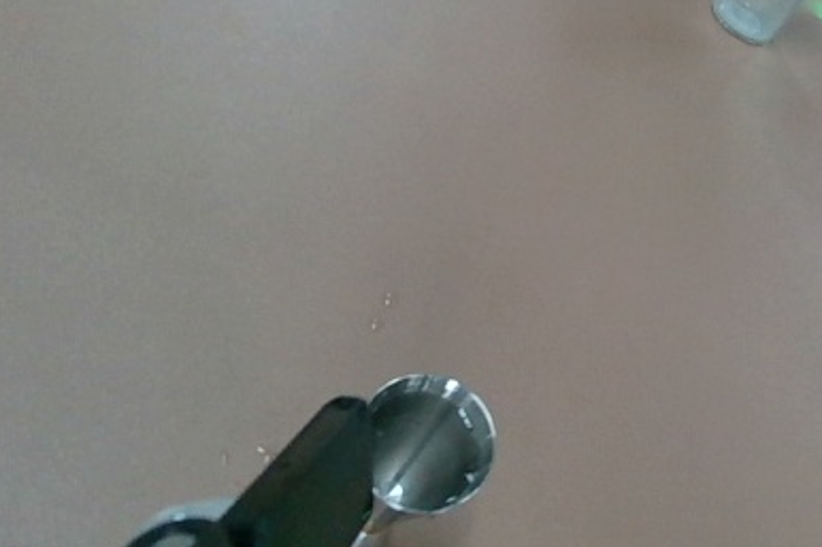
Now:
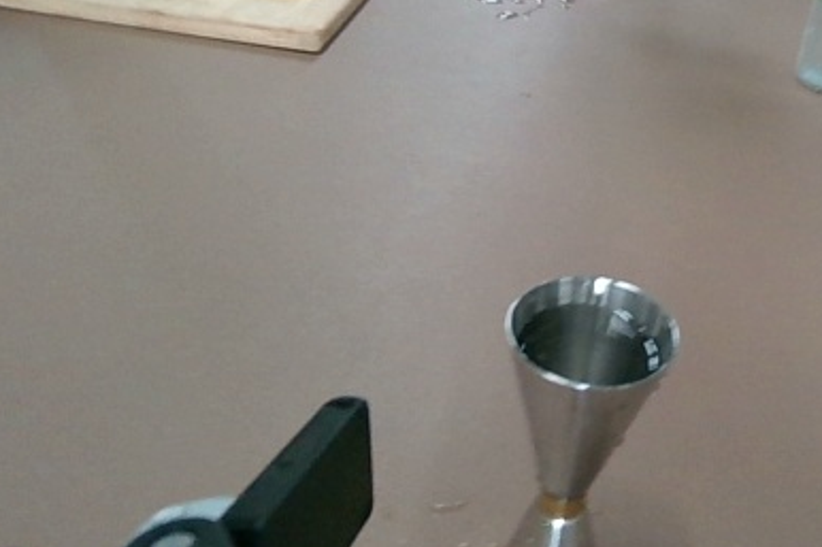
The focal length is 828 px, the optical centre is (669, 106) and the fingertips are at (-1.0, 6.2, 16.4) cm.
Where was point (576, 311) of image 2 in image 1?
[426, 398]
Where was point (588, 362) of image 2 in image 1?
[424, 444]
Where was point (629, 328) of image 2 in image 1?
[463, 427]
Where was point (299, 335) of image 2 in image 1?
[171, 253]
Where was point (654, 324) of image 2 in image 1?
[485, 431]
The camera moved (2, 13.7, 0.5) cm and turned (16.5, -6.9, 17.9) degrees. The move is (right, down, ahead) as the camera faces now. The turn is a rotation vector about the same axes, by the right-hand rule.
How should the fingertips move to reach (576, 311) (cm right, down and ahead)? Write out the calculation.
Same point in image 1: (426, 398)
Lens distortion: small
Corrected for the turn = (426, 398) rotated by (-16.5, 6.9, -17.9) degrees = (654, 750)
Parallax in y = 750 - 311 = 439 px
Pixels from centre = 750 - 106 = 644 px
Depth = (focal length × move down - pixels from centre × move ahead) / parallax = (828 × 13.7 - 644 × 0.5) / 439 = (11343.6 - 322) / 439 = 11021.6 / 439 = 25.1 cm
Right of the camera = (x - centre x) × depth / focal length = (576 - 669) × 25.1 / 828 = -2.8 cm
Down from the camera = (y - centre y) × depth / focal length = (311 - 106) × 25.1 / 828 = 6.2 cm
From the fingertips = (right, down, depth) - fingertips = (-2.8, 6.2, 25.1) - (-1.0, 6.2, 16.4) = (-1.8, 0.0, 8.7) cm
Would the fingertips close on that exact spot? no
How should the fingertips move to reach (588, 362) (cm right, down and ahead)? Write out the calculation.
Same point in image 1: (424, 444)
Lens distortion: small
Corrected for the turn = (424, 444) rotated by (-16.5, 6.9, -17.9) degrees = (667, 812)
Parallax in y = 812 - 362 = 450 px
Pixels from centre = 812 - 106 = 706 px
Depth = (focal length × move down - pixels from centre × move ahead) / parallax = (828 × 13.7 - 706 × 0.5) / 450 = (11343.6 - 353) / 450 = 10990.6 / 450 = 24.4 cm
Right of the camera = (x - centre x) × depth / focal length = (588 - 669) × 24.4 / 828 = -2.4 cm
Down from the camera = (y - centre y) × depth / focal length = (362 - 106) × 24.4 / 828 = 7.5 cm
From the fingertips = (right, down, depth) - fingertips = (-2.4, 7.5, 24.4) - (-1.0, 6.2, 16.4) = (-1.4, 1.3, 8.0) cm
Would the fingertips close on that exact spot? no
